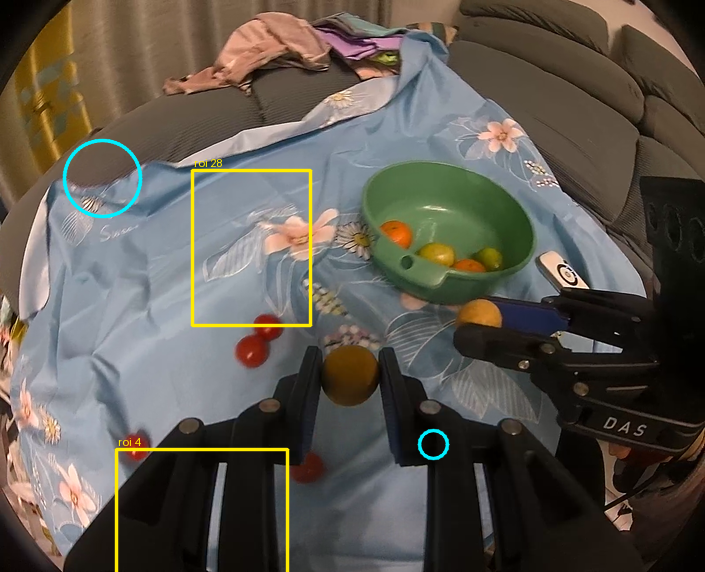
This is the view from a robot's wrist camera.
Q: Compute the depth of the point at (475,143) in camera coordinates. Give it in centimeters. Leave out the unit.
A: 53.0
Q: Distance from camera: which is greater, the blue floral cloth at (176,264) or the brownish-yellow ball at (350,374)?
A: blue floral cloth
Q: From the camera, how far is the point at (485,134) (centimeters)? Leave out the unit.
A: 52.1
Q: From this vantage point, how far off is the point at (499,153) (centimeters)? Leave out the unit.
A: 50.2
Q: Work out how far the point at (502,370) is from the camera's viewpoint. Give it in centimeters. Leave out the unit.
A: 23.0
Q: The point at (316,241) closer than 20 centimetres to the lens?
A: no
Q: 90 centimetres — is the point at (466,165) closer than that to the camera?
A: yes
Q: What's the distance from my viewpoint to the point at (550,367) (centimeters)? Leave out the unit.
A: 8.5
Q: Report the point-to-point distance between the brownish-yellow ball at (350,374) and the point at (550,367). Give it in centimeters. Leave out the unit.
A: 8.2
